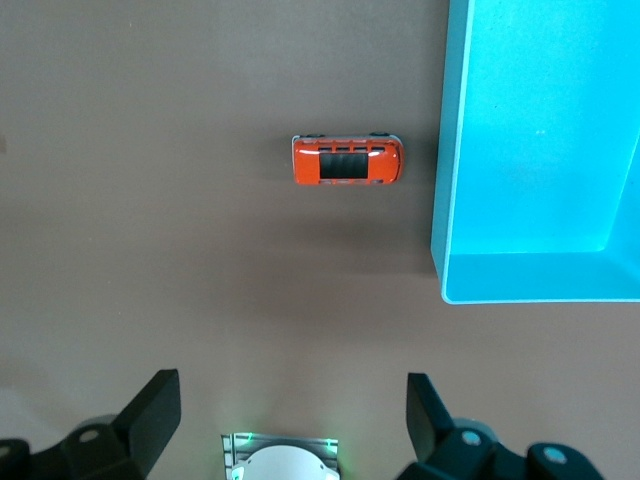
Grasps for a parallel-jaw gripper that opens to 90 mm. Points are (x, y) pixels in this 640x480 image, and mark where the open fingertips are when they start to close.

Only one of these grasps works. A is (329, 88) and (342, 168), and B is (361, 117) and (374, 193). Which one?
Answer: B

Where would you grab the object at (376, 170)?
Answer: [[347, 185], [348, 125]]

